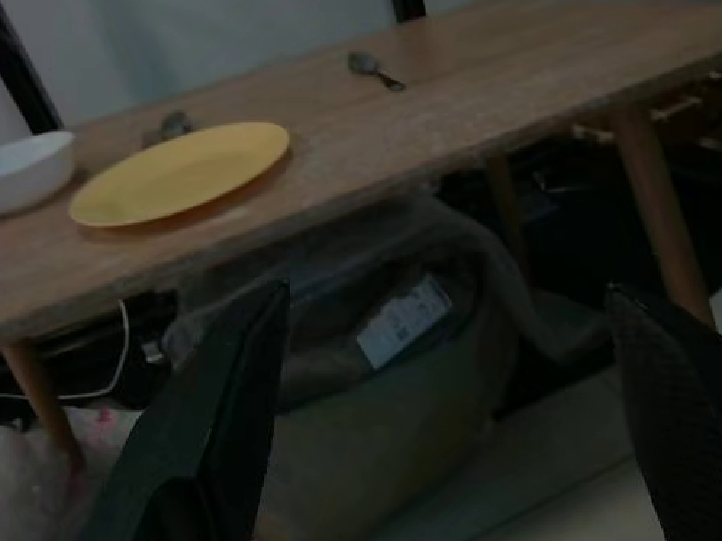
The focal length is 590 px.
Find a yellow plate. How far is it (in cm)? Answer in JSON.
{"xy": [242, 148], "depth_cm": 61.1}
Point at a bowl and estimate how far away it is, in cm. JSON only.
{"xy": [0, 182], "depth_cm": 59.7}
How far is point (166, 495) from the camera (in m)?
0.063
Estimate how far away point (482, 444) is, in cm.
105.4
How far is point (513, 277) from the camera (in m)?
1.008
